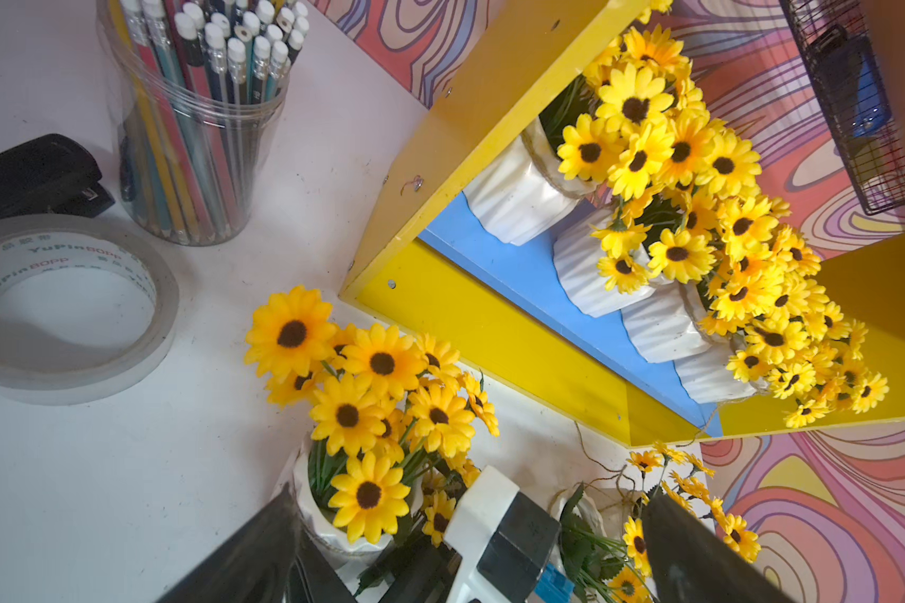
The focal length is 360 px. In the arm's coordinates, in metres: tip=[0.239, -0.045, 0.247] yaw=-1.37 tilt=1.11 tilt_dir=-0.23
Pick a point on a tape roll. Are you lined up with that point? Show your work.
Tape roll: pixel (62, 309)
Spot straight below the gripper: (352, 512)
Offset right in the image ≈ -0.141 m
Offset up in the image ≈ 0.109 m
Image right, in the arm's axes = (cos(yaw), sin(yaw)) = (cos(-1.37), sin(-1.37)) = (0.199, -0.980)
Image up, in the arm's axes = (-sin(yaw), cos(yaw)) = (0.980, 0.199)
Move = offset right × image right + offset up × image up = -0.141 × (0.199, -0.980) + 0.109 × (0.980, 0.199) = (0.079, 0.160) m
Target = tip + move = (0.239, -0.045) + (0.079, 0.160) = (0.318, 0.115) m
Length of the move = √(0.079² + 0.160²) = 0.178 m
Lined up (within 0.02 m)? 0.178 ≥ 0.02, so no
